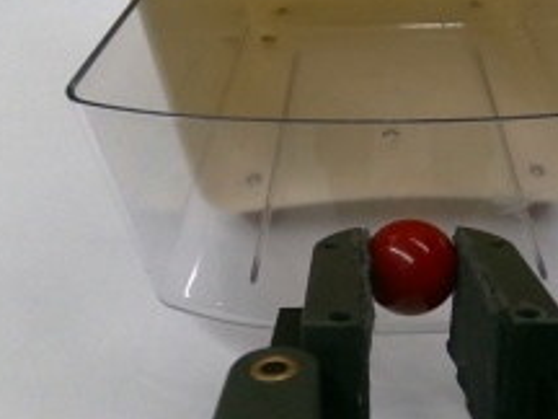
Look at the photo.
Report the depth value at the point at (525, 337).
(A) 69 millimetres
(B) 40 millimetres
(A) 69 millimetres
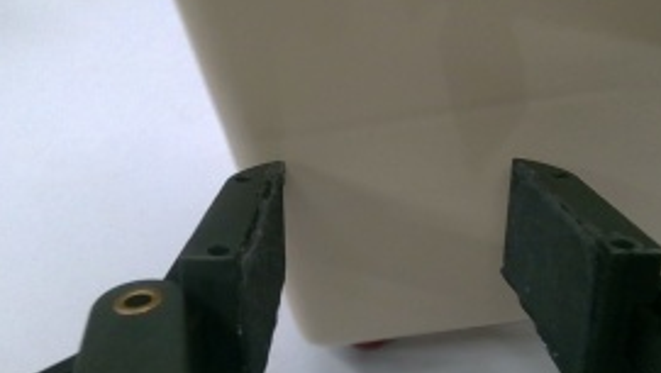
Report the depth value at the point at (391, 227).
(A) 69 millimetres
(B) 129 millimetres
(B) 129 millimetres
